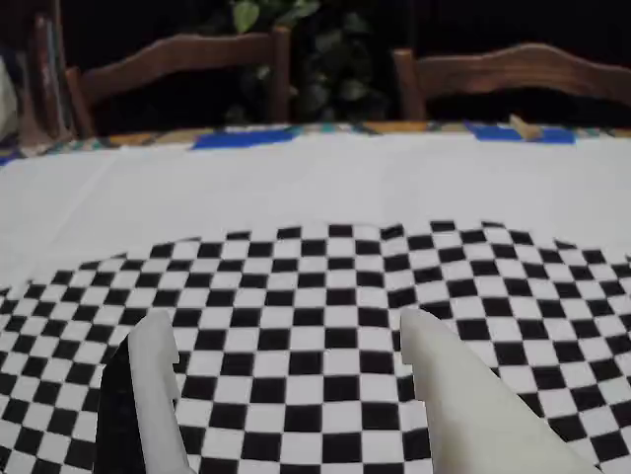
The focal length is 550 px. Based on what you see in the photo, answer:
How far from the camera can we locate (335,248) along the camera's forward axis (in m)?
0.401

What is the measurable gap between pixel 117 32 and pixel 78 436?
1009 millimetres

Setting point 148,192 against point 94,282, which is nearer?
point 94,282

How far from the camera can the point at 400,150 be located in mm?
554

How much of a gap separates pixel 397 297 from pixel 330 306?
45 mm

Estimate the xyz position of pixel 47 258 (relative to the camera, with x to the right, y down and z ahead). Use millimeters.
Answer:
(-261, 21, 389)

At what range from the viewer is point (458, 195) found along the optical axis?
46.9 centimetres

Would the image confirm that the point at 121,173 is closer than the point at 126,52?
Yes

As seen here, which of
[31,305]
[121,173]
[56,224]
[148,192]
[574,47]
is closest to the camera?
[31,305]

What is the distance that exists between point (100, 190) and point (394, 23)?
71.9cm

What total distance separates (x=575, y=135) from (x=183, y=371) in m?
0.525

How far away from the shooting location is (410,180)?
496 millimetres

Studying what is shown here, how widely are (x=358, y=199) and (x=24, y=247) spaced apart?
31.3 cm

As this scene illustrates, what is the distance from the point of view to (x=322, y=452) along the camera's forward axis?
0.799 ft

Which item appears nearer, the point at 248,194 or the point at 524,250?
the point at 524,250

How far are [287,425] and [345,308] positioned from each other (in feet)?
0.326

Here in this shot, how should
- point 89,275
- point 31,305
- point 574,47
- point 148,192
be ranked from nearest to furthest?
point 31,305 → point 89,275 → point 148,192 → point 574,47

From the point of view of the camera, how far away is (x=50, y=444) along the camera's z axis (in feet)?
0.758

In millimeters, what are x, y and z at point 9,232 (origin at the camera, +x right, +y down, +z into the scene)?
(-340, -1, 427)

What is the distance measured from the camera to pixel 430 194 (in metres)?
0.470

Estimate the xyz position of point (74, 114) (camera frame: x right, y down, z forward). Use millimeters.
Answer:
(-422, -180, 693)

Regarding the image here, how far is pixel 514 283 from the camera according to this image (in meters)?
0.356

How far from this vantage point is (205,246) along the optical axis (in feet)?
1.328
